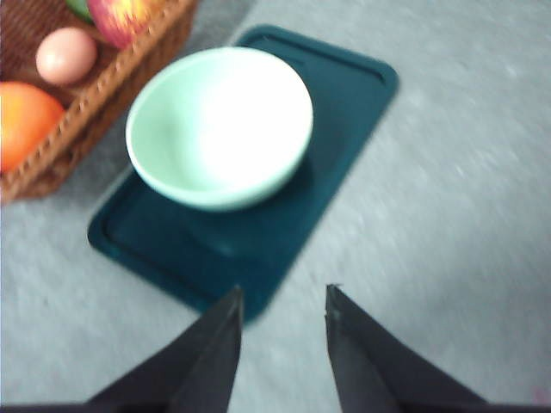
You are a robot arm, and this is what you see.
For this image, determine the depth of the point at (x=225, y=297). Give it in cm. Seen from the camera, the point at (x=225, y=297) lies at a depth of 11.6 cm.
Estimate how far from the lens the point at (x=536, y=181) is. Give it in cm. The camera sees the point at (x=536, y=181) at a depth of 30.0 cm.
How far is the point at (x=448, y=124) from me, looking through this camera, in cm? The point at (x=448, y=124) has a depth from the camera of 32.9 cm.
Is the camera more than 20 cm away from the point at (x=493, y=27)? yes
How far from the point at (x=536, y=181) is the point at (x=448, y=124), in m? A straight line from the point at (x=448, y=124) to the point at (x=536, y=181) would be 0.080 m long.
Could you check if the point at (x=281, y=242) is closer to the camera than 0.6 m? yes
